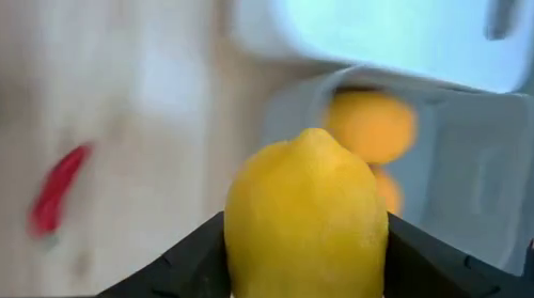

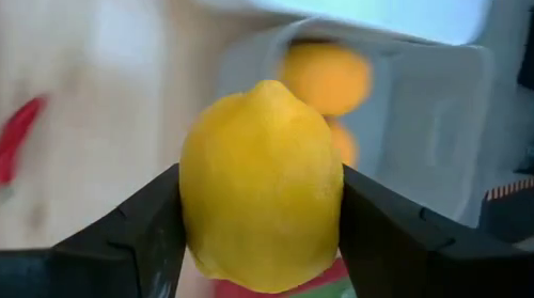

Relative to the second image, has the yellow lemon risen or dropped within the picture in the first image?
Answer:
dropped
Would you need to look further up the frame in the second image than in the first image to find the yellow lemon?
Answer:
yes
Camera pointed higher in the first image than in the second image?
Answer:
yes
